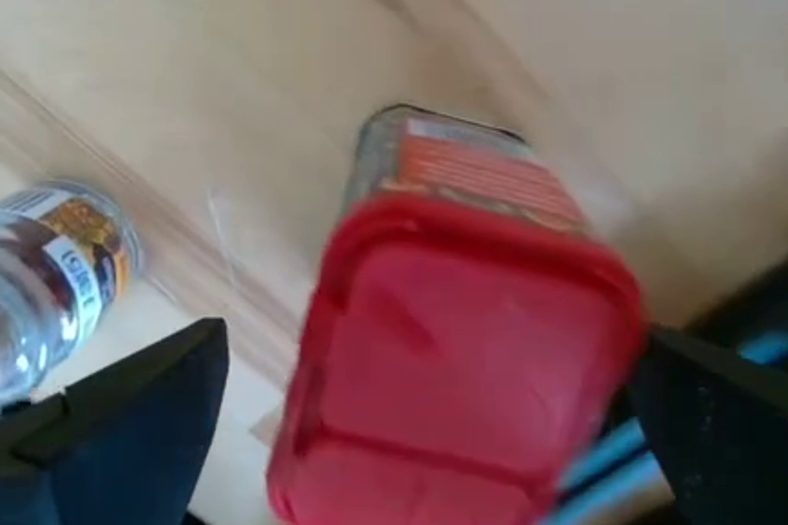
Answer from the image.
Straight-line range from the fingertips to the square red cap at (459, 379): 0.9 in.
